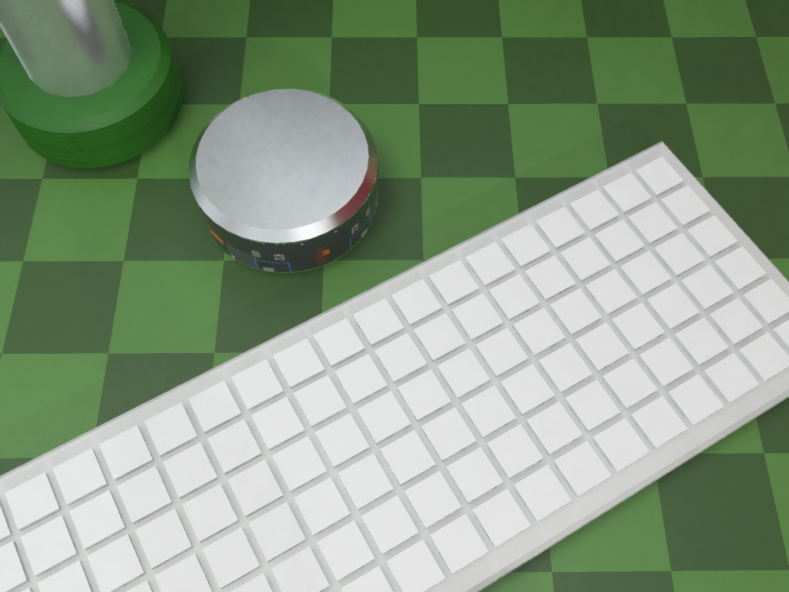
Operator: Tell me if the can seen at (286, 179) would slide into a 10 cm opening without touching the sides.
A. No
B. Yes
Robot: B
Operator: distance camera the can seen at (286, 179)
A. 17.3 cm
B. 35.3 cm
Robot: B
